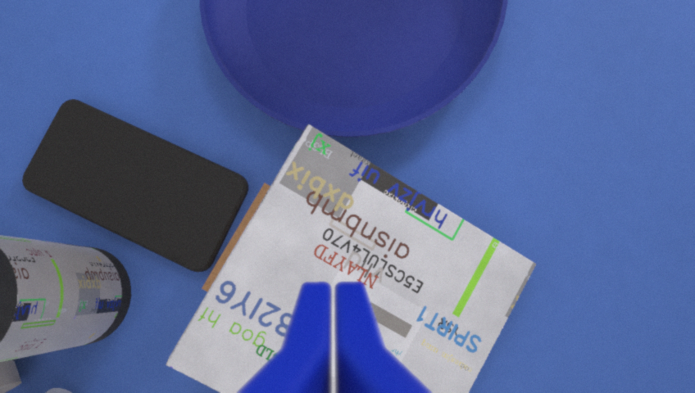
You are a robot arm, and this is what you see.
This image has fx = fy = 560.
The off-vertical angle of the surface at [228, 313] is 73 degrees.
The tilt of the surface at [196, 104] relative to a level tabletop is 0 degrees.
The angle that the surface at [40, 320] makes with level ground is 90 degrees.
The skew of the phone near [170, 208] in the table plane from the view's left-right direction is 25 degrees.
